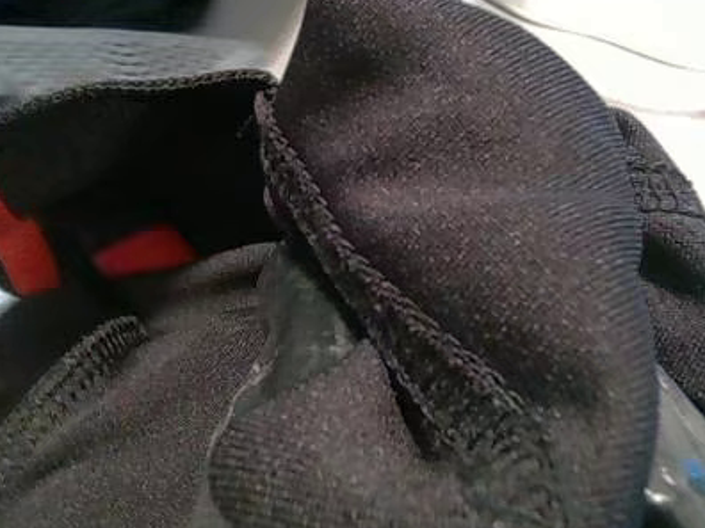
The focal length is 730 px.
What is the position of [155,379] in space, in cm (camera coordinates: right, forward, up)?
(-2.4, 8.9, -1.4)

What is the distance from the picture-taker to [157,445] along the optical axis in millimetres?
82

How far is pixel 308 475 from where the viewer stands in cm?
5.5

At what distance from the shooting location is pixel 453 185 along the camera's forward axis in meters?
0.065

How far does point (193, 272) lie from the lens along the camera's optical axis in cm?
10.4

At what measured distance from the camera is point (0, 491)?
9.3cm

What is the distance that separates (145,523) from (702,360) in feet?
0.208

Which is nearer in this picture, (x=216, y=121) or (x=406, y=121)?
(x=406, y=121)

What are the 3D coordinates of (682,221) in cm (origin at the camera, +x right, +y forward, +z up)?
(4.0, 8.8, 0.5)

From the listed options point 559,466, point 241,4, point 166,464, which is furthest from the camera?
point 241,4

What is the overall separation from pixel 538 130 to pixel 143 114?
5.5 cm

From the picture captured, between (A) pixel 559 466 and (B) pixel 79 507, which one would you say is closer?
(A) pixel 559 466

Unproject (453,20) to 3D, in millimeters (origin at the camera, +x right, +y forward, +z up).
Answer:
(10, 72, 25)

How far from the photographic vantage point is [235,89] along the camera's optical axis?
9.9cm

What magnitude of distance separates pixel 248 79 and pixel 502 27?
0.128 feet

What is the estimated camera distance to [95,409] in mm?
93

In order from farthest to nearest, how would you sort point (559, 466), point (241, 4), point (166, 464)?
point (241, 4), point (166, 464), point (559, 466)

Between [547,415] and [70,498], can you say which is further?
[70,498]

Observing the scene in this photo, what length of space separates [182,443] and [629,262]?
4.9 cm

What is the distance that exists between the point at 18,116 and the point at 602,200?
0.070 m

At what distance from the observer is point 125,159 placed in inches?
3.94

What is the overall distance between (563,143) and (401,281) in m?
0.020

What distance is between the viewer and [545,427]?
0.055 metres
